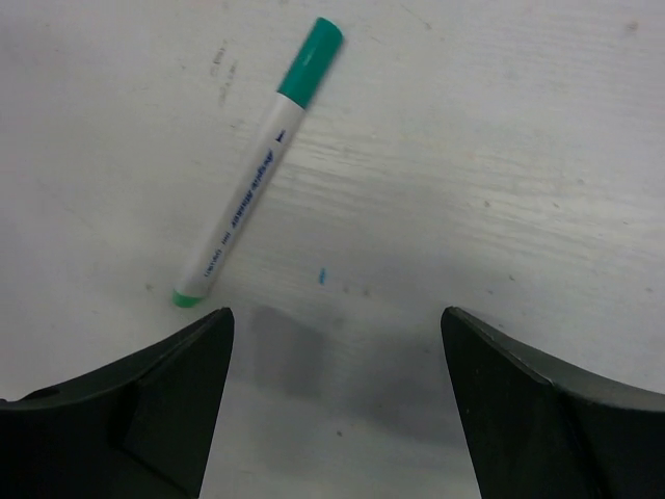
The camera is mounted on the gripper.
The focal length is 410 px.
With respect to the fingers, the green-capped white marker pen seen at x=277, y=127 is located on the left.
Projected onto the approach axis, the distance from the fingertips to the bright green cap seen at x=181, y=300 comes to 0.012 meters.
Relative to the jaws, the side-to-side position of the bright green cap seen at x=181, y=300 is 0.065 meters to the left.
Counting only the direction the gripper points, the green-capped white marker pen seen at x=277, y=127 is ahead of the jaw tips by 0.054 meters.
